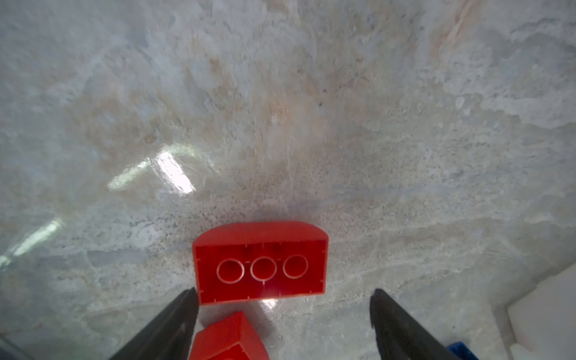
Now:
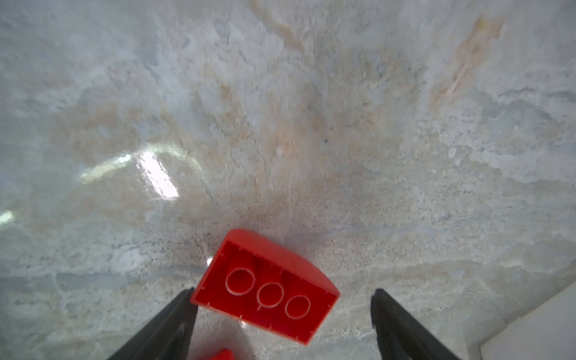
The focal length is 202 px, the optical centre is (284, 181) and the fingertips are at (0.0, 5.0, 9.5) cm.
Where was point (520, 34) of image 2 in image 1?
out of view
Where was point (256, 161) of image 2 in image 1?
[252, 132]
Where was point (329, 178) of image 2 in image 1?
[327, 143]
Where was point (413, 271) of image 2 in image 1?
[426, 233]
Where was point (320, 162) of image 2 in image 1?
[317, 127]
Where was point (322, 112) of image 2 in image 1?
[313, 74]
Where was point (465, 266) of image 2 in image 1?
[484, 224]
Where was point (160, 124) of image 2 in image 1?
[158, 104]
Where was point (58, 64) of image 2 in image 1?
[62, 58]
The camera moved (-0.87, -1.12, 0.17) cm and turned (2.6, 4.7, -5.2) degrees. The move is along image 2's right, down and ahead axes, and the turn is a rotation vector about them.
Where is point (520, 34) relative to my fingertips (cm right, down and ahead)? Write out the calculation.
In image 1: out of view, so can't triangulate
Depth: about 11.4 cm
Right of the camera: about 13.3 cm
Down from the camera: about -7.8 cm
Offset = (right, down, depth) - fingertips = (13.3, -7.8, 11.4) - (0.0, 5.0, 9.5) = (13.3, -12.8, 1.9) cm
Would the fingertips close on that exact spot? no
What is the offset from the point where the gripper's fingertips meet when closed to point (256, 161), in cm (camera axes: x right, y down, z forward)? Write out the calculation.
In image 1: (252, 132)
Lens distortion: small, but non-square pixels can throw off triangulation
Depth: about 10.1 cm
Right of the camera = (x - centre x) * depth / focal length = (256 - 284) * 10.1 / 202 = -1.4 cm
Down from the camera = (y - centre y) * depth / focal length = (161 - 181) * 10.1 / 202 = -1.0 cm
Offset = (right, down, depth) - fingertips = (-1.4, -1.0, 10.1) - (0.0, 5.0, 9.5) = (-1.4, -6.0, 0.6) cm
Would the fingertips close on that exact spot? no
